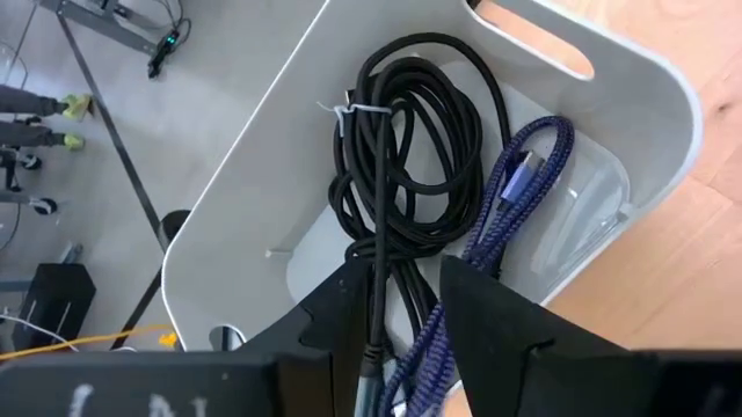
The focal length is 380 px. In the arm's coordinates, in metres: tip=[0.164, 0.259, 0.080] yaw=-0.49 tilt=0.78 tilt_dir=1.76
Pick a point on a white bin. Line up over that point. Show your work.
White bin: pixel (232, 209)
Spot straight below the gripper: (489, 285)
Gap right in the picture ≈ -0.102 m
Gap up in the picture ≈ 0.036 m
Picture right, in the arm's axes = (cos(yaw), sin(yaw)) = (cos(-0.49), sin(-0.49)) = (0.882, -0.471)
Picture up, in the arm's axes = (-sin(yaw), cos(yaw)) = (0.471, 0.882)
Move = gap right * picture right + gap up * picture up = -0.102 * (0.882, -0.471) + 0.036 * (0.471, 0.882) = (-0.073, 0.080) m
Target = tip + move = (0.164, 0.259) + (-0.073, 0.080) = (0.091, 0.339) m
Distance to move = sqrt((-0.073)^2 + 0.080^2) = 0.108 m
Lined up already (within 0.02 m)? 0.108 >= 0.02, so no
